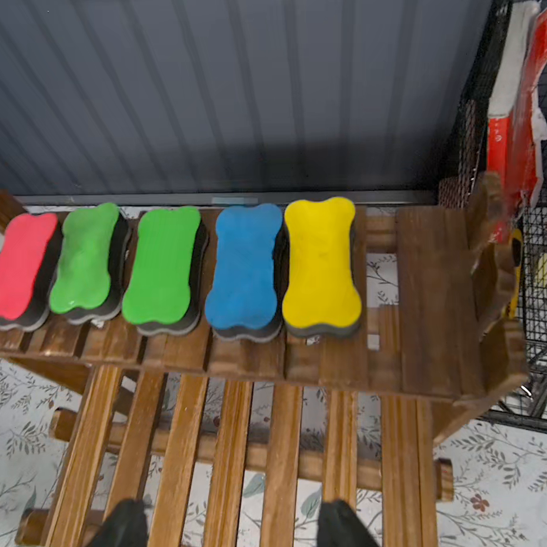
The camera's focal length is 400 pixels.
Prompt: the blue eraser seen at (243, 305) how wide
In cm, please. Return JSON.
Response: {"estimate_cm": 3}

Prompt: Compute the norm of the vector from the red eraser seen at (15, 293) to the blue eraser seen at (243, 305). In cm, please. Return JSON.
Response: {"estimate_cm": 14}

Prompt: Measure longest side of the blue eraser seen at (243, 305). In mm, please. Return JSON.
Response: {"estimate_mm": 71}

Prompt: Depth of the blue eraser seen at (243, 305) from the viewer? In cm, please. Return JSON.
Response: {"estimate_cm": 20}

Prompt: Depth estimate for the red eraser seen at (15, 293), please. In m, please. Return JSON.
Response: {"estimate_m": 0.24}

